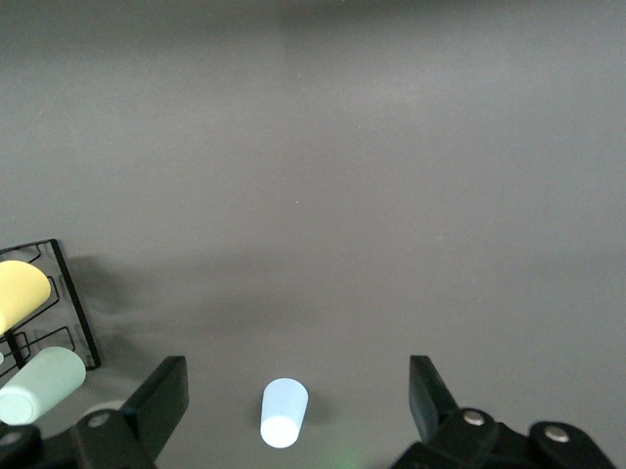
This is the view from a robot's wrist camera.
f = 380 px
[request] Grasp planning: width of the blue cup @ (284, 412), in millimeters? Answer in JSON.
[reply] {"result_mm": 67}
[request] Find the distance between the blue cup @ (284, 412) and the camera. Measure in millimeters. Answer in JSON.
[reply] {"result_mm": 558}
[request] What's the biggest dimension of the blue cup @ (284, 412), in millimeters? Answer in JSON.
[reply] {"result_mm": 104}
